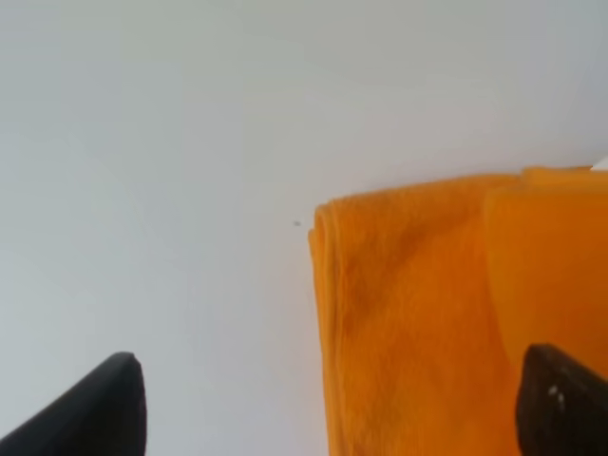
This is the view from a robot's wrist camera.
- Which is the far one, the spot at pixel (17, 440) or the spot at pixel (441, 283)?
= spot at pixel (441, 283)
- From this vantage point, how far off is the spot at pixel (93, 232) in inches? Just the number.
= 11.8
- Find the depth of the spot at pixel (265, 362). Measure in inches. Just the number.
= 11.4
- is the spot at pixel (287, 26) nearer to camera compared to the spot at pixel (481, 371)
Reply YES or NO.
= NO
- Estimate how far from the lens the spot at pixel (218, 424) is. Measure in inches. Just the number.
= 11.2
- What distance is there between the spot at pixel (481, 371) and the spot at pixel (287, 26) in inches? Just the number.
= 8.2
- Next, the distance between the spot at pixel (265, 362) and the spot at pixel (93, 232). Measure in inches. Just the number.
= 4.4
